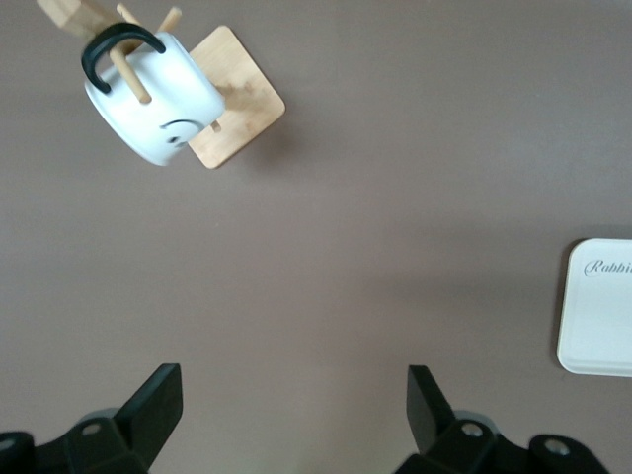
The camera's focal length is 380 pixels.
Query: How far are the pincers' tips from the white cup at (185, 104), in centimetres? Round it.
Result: About 27 centimetres straight-line.
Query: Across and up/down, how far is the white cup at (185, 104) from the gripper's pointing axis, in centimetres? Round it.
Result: Move the gripper 11 centimetres left and 17 centimetres up.
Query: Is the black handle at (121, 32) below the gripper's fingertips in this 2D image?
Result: No.
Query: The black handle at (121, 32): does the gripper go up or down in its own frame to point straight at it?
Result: Go up.
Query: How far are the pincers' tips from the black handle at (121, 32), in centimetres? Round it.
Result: About 29 centimetres straight-line.
